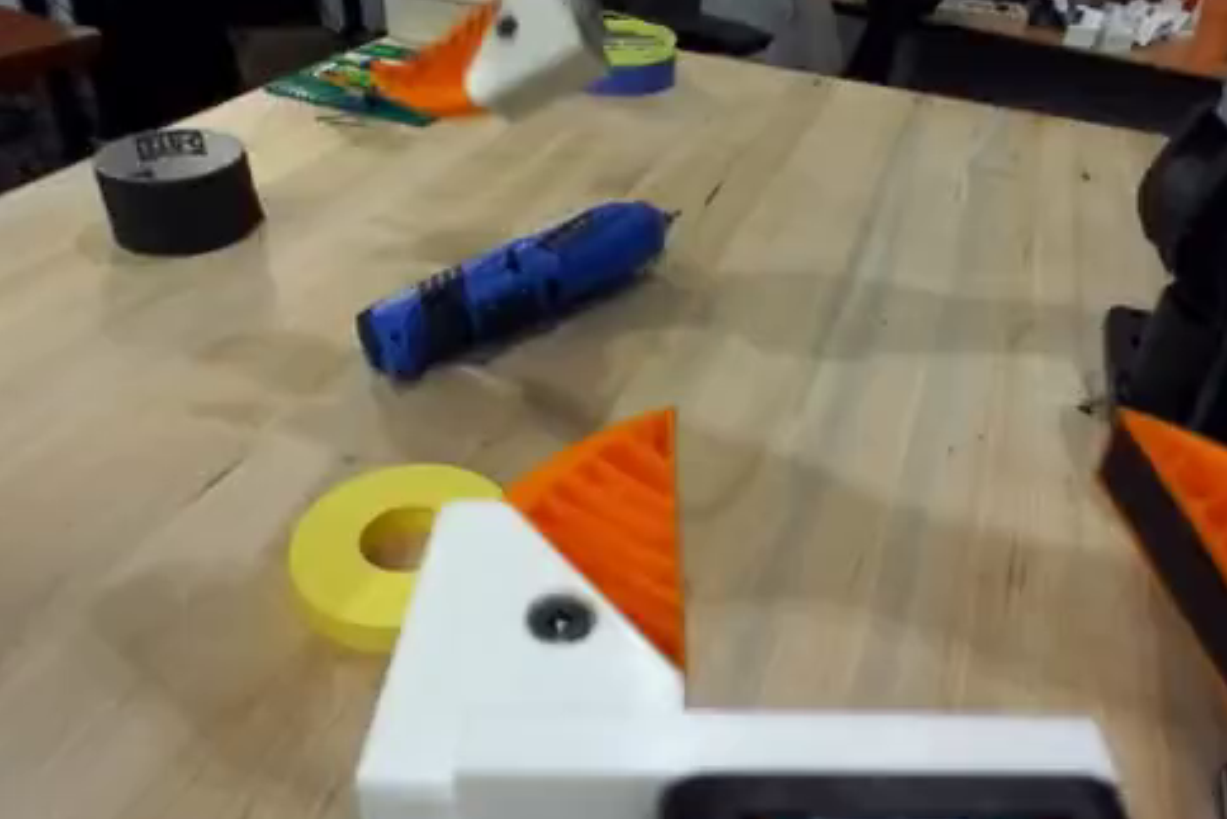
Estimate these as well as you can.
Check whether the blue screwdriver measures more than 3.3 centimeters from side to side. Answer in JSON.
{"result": true}
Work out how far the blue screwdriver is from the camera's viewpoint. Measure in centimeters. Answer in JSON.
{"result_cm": 49.7}
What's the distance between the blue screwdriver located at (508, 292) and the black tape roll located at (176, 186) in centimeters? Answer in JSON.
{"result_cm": 21.7}
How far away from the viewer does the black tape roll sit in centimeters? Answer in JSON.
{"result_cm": 53.9}
